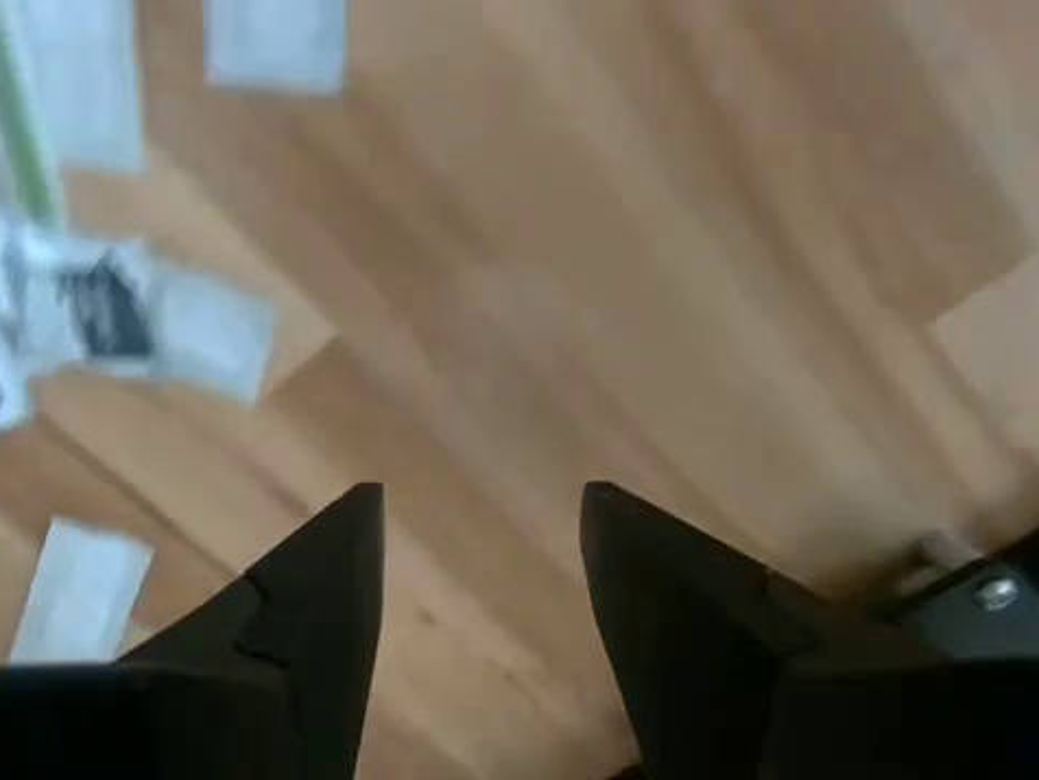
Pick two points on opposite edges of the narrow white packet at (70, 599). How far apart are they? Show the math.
Physical span ~ 3.8 cm
Edge pixels: (30, 586), (128, 618)
Span in the image = sqrt((128 - 30)**2 + (618 - 586)**2) = 103 px
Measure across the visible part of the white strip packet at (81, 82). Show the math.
Physical span ~ 2.8 cm
Edge pixels: (33, 87), (137, 78)
Span in the image = sqrt((137 - 33)**2 + (87 - 78)**2) = 104 px
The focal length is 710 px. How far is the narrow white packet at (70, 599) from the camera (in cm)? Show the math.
Distance = focal length * physical span / span in the image = 710 * 3.8 / 103 = 26.2 cm
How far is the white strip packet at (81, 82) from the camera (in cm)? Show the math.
Distance = focal length * physical span / span in the image = 710 * 2.8 / 104 = 19.1 cm
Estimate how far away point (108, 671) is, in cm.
3.5
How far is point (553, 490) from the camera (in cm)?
24.5
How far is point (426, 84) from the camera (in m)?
0.198
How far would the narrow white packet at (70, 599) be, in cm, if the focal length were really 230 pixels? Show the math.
Distance = focal length * physical span / span in the image = 230 * 3.8 / 103 = 8.5 cm
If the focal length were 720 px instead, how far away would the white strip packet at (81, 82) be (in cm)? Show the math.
Distance = focal length * physical span / span in the image = 720 * 2.8 / 104 = 19.4 cm
